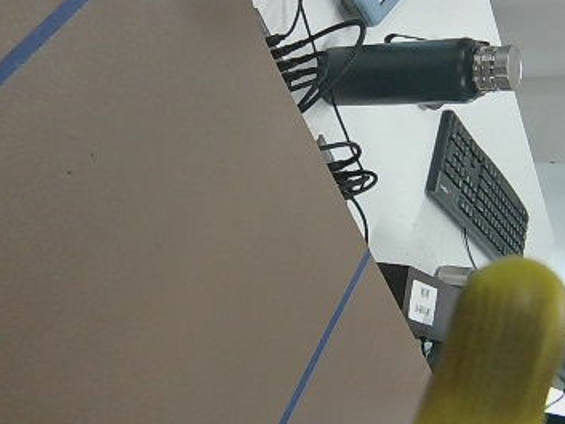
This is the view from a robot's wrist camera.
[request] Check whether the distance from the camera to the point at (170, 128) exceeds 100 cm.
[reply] no
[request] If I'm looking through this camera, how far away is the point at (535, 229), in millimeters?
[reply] around 1607 mm
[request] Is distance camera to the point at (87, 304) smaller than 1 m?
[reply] yes
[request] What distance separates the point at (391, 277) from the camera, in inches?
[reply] around 37 in
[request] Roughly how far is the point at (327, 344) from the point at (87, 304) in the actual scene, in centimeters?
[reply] around 30 cm
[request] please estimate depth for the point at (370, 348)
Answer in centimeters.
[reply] around 80 cm
